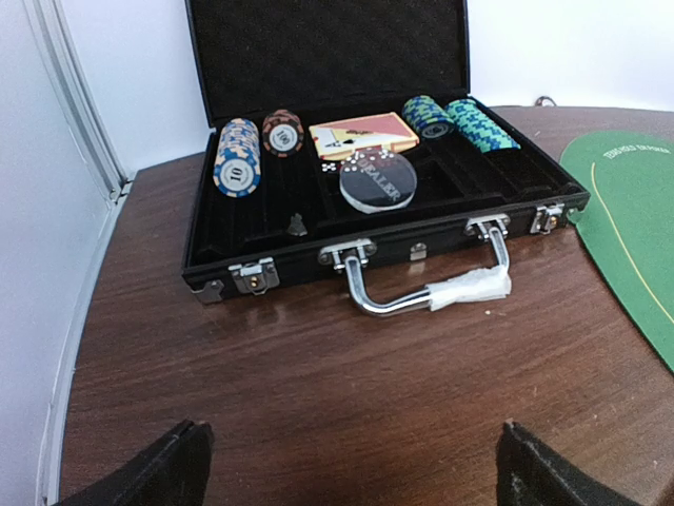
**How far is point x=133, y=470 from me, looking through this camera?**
about 0.062 metres

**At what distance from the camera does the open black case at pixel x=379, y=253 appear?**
about 0.220 metres

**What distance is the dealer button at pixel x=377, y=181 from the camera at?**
about 0.268 metres

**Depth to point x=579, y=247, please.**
about 0.234 metres

